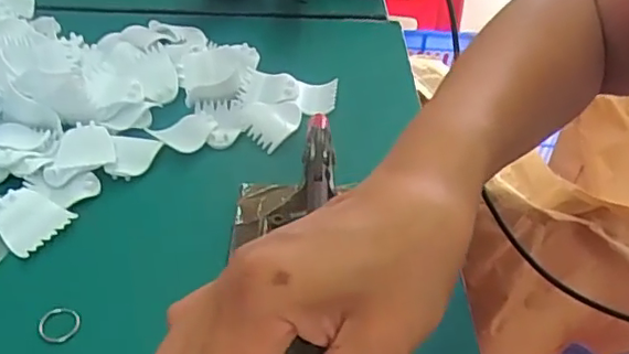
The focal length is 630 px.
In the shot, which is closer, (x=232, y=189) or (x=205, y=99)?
(x=232, y=189)

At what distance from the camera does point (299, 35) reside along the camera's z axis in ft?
1.88

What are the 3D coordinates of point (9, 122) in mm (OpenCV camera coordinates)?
(-210, -37, 429)

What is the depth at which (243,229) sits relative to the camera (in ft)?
1.23

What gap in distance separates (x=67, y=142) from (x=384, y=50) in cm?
30.9

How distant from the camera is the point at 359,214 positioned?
223 mm

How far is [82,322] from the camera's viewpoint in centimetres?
33.3

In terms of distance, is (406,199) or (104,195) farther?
(104,195)

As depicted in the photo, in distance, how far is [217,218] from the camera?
1.289ft

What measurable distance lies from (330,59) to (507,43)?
0.913 ft

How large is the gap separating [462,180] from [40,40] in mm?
339

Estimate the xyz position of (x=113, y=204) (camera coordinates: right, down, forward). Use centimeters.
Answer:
(-12.7, 1.7, 39.2)

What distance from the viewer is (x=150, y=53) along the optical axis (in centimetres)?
47.9

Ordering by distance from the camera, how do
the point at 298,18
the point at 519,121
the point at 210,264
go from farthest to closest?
the point at 298,18, the point at 210,264, the point at 519,121

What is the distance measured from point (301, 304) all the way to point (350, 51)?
42.0 cm

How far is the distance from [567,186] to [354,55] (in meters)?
0.23

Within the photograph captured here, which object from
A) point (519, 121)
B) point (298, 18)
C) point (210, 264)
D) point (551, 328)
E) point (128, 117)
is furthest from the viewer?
point (551, 328)

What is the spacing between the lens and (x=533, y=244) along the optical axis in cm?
61.4

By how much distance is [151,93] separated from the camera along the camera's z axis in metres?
0.45

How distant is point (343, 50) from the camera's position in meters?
0.58

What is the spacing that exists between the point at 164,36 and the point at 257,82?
94 millimetres

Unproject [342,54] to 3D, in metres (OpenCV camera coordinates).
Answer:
(0.026, -0.113, 0.585)

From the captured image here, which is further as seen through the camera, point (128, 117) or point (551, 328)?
point (551, 328)
